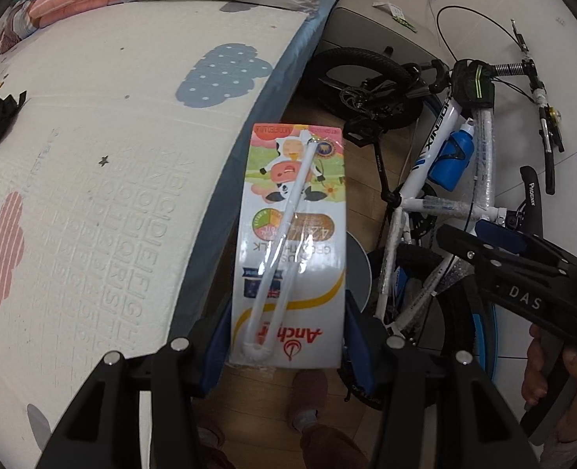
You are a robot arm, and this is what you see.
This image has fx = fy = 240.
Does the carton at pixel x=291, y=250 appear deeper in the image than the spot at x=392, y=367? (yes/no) yes
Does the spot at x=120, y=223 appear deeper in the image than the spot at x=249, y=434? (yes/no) no
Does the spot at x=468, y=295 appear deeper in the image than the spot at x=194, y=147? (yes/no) yes
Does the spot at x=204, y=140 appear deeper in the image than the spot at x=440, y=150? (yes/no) no
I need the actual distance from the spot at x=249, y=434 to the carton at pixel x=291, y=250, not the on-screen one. about 784 millimetres
